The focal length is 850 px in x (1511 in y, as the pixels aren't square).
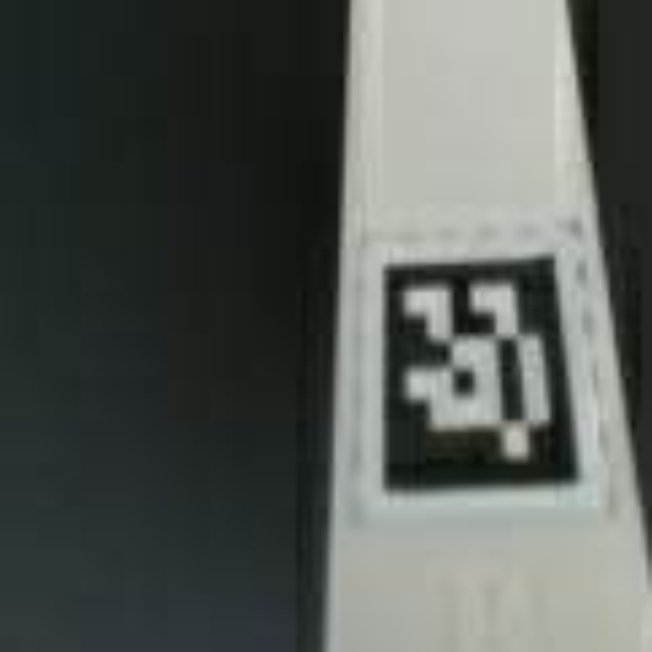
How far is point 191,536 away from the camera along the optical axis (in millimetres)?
180

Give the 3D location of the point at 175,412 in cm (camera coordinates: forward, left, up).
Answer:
(18.4, 3.1, -1.0)

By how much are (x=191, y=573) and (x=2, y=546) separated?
0.039 meters

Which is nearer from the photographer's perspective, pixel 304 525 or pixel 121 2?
pixel 304 525

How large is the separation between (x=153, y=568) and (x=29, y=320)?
41 millimetres

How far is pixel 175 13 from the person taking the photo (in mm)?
197

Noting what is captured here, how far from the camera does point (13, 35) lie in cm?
20.0

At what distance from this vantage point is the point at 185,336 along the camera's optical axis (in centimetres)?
18.6

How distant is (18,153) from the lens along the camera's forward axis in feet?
0.644

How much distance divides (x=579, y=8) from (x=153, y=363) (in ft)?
0.334

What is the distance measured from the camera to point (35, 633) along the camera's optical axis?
0.181 metres

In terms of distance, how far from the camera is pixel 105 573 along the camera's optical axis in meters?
0.181

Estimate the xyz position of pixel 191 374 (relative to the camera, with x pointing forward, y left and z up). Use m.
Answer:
(0.185, 0.028, -0.006)

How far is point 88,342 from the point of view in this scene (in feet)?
0.619

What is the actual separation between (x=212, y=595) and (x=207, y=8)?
0.073 m

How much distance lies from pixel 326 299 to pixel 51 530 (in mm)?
63

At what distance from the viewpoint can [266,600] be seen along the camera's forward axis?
177 mm

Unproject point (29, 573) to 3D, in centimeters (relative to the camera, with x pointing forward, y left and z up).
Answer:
(18.3, 6.0, -2.9)

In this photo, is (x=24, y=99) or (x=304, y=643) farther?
(x=24, y=99)

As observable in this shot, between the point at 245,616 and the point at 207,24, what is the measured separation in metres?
0.074
